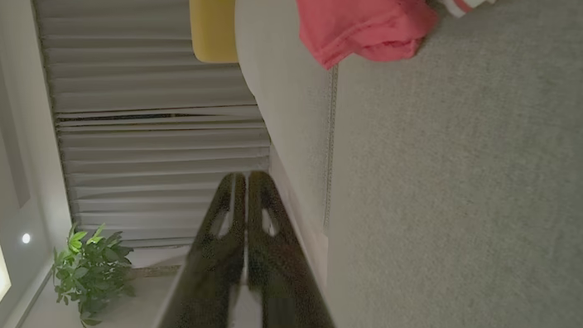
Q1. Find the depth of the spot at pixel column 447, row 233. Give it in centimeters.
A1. 20.6 centimeters

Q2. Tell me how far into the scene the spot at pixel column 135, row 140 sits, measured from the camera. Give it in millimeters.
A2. 3738 millimeters

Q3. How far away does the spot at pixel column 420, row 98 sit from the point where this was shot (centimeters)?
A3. 22.5 centimeters

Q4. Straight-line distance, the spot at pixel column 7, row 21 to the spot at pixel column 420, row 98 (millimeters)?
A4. 3994 millimeters

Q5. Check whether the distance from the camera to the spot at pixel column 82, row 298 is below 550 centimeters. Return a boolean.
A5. true

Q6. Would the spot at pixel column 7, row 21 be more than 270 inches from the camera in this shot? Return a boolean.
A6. false

